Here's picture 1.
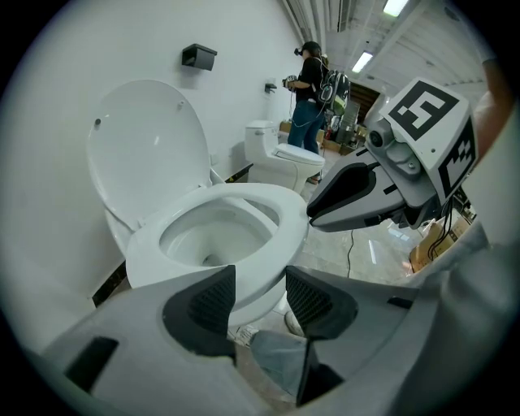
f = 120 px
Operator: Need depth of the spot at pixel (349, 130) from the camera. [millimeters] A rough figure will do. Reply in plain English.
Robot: The depth is 3389 mm.
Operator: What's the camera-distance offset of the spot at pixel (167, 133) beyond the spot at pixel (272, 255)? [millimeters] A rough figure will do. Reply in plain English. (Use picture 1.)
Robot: Around 183 mm deeper.
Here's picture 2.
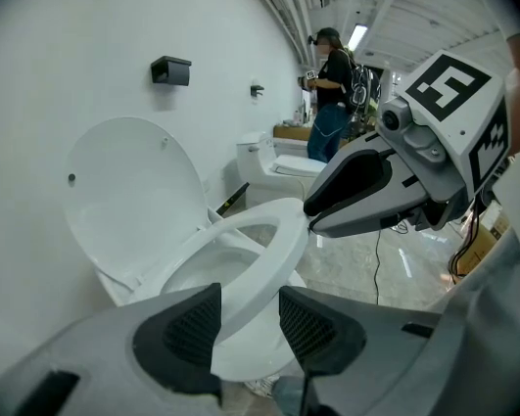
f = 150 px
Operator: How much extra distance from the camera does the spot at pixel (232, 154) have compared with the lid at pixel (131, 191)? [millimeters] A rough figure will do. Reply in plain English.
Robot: Roughly 1002 mm farther from the camera.
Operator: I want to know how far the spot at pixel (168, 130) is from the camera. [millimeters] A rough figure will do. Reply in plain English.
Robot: About 638 mm.
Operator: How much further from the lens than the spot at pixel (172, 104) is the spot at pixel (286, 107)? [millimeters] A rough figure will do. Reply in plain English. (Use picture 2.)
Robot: It's 2106 mm farther away.
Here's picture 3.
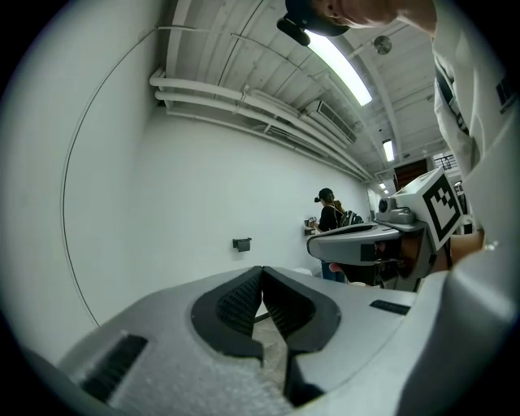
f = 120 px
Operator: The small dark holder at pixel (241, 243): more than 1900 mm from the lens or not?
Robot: No
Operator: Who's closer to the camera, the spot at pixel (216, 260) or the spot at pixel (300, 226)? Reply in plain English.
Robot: The spot at pixel (216, 260) is closer.
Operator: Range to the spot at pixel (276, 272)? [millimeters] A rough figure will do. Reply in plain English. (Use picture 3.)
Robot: Its depth is about 97 mm.
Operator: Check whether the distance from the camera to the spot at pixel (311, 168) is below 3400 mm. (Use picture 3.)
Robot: Yes
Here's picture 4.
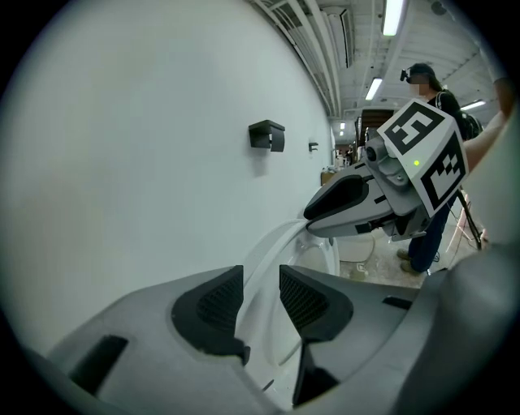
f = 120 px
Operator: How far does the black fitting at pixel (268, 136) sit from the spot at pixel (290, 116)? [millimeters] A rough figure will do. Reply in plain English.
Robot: About 613 mm.
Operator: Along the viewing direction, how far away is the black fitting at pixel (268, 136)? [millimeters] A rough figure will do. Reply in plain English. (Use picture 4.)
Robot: 489 mm.
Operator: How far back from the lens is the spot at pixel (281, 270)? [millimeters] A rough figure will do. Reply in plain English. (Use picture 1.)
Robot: It's about 100 mm away.
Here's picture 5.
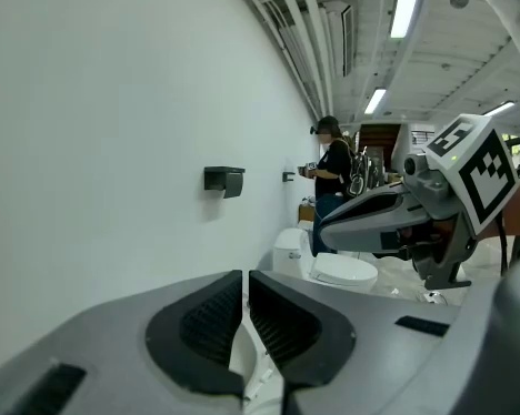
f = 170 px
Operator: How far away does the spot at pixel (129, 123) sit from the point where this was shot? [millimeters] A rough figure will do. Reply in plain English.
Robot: I'd estimate 354 mm.
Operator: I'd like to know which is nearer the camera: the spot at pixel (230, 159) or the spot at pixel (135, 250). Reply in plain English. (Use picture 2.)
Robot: That's the spot at pixel (135, 250).
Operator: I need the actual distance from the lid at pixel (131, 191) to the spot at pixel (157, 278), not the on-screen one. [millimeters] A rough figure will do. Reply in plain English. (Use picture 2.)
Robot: About 236 mm apart.
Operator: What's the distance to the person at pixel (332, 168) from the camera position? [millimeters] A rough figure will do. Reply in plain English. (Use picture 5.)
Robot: Depth: 1339 mm.
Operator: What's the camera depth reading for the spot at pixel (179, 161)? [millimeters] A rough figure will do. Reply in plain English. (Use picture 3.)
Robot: It's 1115 mm away.
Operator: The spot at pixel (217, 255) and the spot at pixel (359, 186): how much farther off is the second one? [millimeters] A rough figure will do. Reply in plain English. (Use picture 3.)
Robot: Roughly 2507 mm.
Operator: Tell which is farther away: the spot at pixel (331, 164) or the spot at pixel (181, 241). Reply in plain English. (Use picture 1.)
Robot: The spot at pixel (331, 164) is further.
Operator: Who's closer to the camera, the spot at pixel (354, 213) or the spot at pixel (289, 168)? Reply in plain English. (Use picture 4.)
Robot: The spot at pixel (354, 213).
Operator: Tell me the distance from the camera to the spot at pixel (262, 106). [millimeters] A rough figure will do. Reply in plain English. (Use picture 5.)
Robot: Approximately 1138 mm.
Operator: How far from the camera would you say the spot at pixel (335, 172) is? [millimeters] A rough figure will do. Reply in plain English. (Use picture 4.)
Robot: It's roughly 1975 mm from the lens.
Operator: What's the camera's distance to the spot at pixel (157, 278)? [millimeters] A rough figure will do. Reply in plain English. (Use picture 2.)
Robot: 313 mm, roughly.
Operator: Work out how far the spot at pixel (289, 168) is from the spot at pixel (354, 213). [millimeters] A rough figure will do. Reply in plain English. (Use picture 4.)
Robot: That's roughly 864 mm.
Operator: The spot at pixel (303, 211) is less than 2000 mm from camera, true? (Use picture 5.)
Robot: No
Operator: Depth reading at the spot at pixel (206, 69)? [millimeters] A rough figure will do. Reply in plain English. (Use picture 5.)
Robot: Close to 579 mm.
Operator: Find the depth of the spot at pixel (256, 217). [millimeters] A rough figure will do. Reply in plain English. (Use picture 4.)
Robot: 624 mm, roughly.
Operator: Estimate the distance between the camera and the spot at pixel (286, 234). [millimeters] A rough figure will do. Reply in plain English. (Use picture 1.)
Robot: That's 123 mm.
